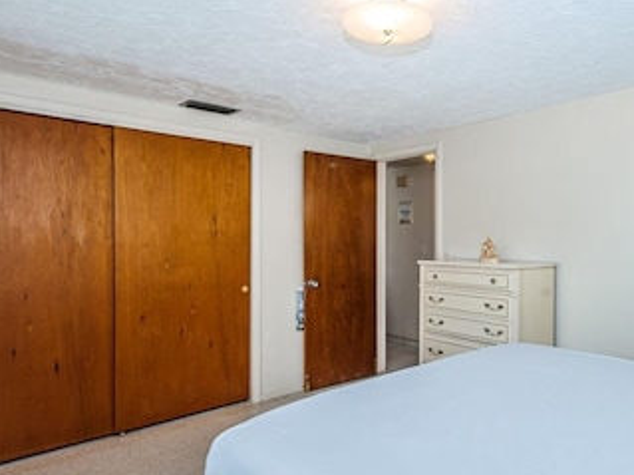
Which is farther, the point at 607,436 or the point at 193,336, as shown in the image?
the point at 193,336

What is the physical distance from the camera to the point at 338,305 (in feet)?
14.5

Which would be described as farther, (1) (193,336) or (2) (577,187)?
(1) (193,336)

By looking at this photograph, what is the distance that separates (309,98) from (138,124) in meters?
1.12

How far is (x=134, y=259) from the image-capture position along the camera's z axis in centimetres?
356

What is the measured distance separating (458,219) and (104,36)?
250 centimetres

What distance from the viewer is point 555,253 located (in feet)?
10.3

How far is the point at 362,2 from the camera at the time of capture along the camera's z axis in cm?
193

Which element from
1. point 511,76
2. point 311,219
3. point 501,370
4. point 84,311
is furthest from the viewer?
point 311,219

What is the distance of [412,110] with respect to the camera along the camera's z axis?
344cm

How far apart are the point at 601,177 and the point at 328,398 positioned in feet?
7.46

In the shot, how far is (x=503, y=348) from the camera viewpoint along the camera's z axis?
2.24 m

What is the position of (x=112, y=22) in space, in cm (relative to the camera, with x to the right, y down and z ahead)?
(-79, -85, 239)

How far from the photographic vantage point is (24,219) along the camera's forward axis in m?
3.25

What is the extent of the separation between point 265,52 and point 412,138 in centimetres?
196

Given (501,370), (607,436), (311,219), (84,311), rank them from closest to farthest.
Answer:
(607,436) < (501,370) < (84,311) < (311,219)

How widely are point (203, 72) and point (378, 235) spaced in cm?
224

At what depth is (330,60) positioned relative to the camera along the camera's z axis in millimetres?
2628

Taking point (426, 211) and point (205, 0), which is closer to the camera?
point (205, 0)

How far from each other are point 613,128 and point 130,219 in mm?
3045

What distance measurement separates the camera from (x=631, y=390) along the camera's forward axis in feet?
5.04

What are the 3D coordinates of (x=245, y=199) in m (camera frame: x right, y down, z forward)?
(-0.48, -0.25, 3.99)

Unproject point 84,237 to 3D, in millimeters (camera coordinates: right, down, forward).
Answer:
(-1338, 30, 3401)
